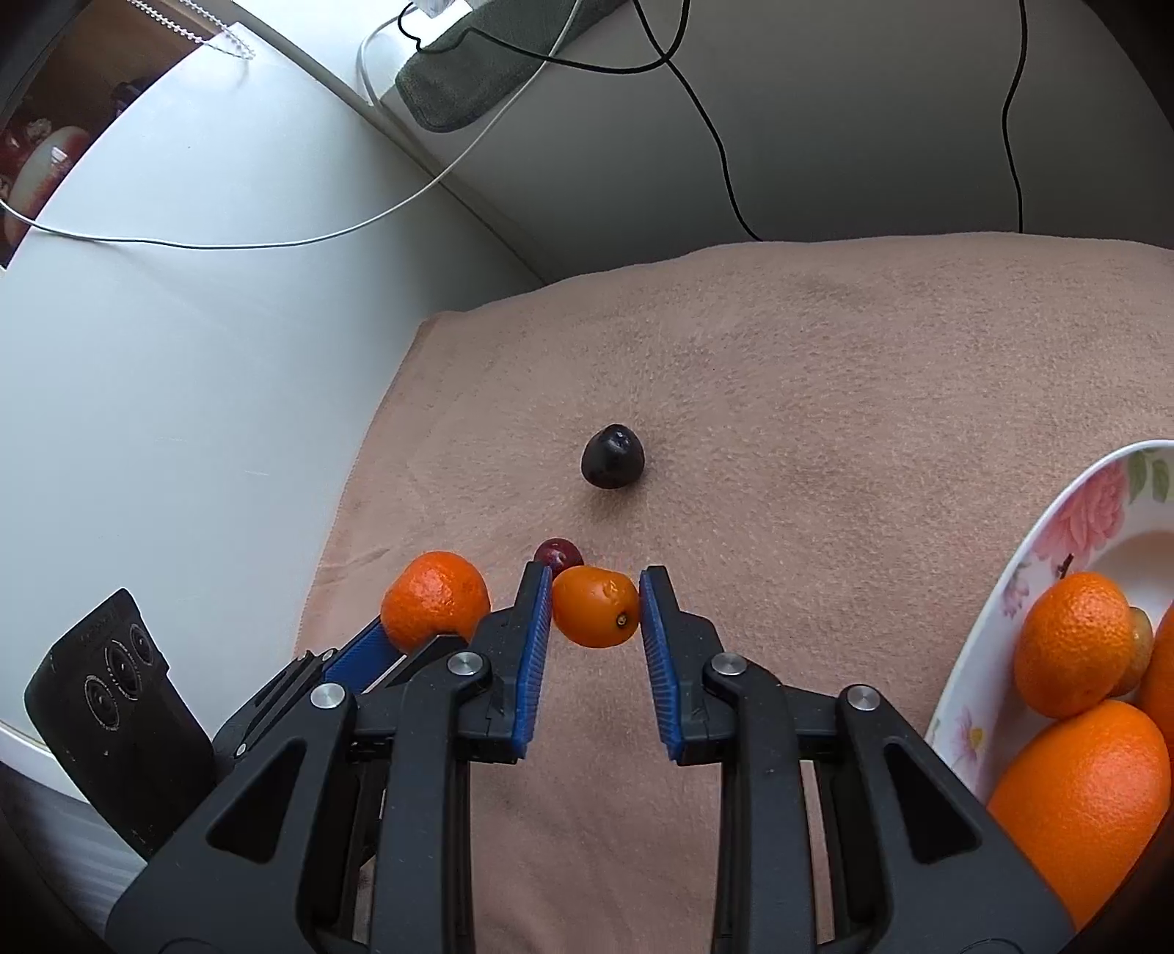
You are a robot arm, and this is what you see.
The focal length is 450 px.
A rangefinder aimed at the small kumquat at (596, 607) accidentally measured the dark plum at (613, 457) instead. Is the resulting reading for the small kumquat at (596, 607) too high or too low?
Too high.

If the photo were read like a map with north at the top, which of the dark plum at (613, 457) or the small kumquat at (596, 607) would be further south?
The small kumquat.

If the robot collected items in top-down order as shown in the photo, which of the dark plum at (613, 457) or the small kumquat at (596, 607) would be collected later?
The small kumquat.

